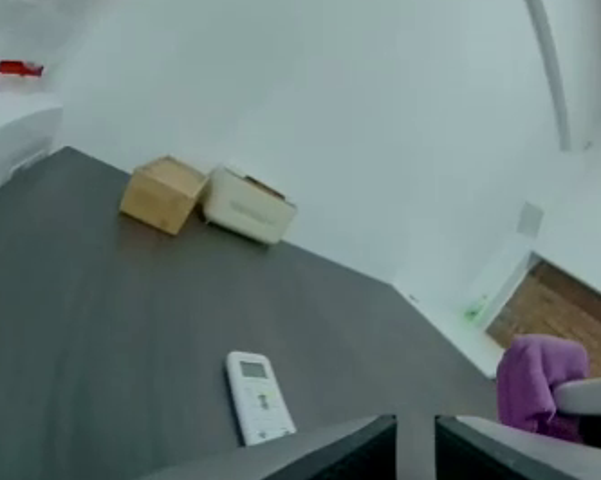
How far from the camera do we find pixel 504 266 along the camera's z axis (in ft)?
4.547

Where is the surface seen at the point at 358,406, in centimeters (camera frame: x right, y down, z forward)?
(6.6, 23.2, 33.5)

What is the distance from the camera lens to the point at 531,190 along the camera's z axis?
1.241 meters

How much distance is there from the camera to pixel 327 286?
28.80 inches

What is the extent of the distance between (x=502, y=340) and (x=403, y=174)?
133.8 centimetres

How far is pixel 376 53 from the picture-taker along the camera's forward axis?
0.713 metres

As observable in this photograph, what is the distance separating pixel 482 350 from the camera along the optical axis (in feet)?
3.087

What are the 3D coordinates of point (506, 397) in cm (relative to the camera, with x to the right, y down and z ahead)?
(15.0, 12.3, 14.5)

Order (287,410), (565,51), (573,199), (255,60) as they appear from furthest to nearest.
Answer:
1. (573,199)
2. (565,51)
3. (255,60)
4. (287,410)

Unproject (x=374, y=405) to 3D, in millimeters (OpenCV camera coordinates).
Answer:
(94, 245, 350)

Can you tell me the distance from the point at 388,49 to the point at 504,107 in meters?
0.631

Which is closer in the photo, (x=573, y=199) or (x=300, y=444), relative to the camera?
(x=300, y=444)

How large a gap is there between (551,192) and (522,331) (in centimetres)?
98.1

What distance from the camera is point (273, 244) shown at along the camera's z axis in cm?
80.2

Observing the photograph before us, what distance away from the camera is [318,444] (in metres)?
0.076

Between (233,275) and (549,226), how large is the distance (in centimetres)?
180.7

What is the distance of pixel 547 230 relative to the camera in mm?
1248

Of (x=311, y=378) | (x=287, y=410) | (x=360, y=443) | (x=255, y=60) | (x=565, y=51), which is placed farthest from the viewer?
(x=565, y=51)

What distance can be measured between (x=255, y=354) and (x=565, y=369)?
32.1 cm

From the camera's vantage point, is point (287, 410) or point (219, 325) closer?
point (287, 410)

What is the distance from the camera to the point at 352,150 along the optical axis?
83.7 centimetres

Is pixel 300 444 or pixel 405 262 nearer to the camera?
pixel 300 444

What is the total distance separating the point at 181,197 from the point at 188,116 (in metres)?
0.272
